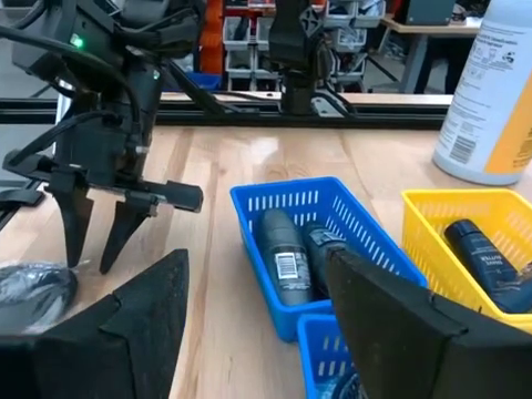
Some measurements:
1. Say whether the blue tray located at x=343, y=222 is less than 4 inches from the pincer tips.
no
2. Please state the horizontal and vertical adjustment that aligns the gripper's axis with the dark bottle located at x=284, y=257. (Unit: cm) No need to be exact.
4 centimeters right and 9 centimeters down
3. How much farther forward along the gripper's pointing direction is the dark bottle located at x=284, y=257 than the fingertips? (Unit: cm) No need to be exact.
approx. 17 centimeters
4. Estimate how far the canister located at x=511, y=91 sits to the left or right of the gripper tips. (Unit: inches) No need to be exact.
12 inches right
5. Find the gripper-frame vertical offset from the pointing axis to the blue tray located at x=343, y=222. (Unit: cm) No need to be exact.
9 centimeters down
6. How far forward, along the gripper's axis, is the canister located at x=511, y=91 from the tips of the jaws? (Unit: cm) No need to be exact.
approx. 32 centimeters
